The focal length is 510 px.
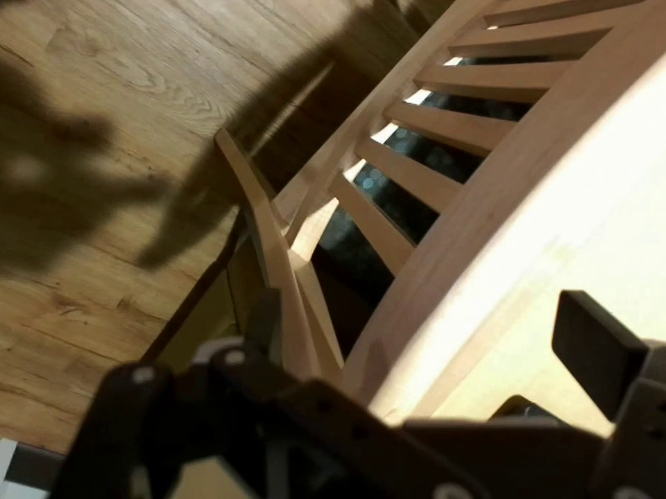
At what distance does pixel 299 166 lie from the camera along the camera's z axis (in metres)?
1.115

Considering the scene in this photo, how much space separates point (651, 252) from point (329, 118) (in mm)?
789

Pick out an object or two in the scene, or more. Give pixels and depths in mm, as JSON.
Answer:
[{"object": "top rail", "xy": [449, 243], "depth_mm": 260}]

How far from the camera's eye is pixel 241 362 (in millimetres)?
112

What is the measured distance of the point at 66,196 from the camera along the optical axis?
1007 mm

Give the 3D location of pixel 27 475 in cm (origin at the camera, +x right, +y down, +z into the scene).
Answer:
(-69.6, 51.4, 114.2)

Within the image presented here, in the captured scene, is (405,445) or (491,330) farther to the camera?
(491,330)

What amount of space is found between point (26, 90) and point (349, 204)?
78.3 cm

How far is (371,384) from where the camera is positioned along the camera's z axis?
10.22 inches

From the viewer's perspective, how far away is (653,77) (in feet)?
0.698

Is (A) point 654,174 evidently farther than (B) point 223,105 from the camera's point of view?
No

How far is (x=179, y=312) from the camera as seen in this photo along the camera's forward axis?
1.173m

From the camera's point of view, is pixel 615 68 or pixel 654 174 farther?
pixel 654 174

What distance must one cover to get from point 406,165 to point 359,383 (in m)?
0.175

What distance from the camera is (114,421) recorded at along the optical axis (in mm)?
92

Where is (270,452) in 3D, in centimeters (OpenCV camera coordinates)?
(-1.2, 3.8, 9.6)

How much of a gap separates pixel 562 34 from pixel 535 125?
0.098 m

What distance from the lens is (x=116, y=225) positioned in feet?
3.466
